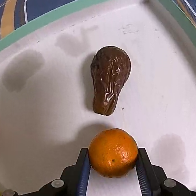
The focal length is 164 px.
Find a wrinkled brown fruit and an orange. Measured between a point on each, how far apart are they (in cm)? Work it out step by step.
Wrinkled brown fruit: at (110, 79), depth ≈ 11.8 cm
Orange: at (113, 152), depth ≈ 10.4 cm
Difference across the image ≈ 5.0 cm
Depth difference = 11.8 - 10.4 = 1.4 cm
Straight-line distance = sqrt(difference across the image^2 + depth difference^2) = sqrt(5.0^2 + 1.4^2) = 5.2 cm
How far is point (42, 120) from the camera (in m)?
0.14
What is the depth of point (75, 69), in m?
0.15
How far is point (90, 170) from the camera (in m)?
0.13
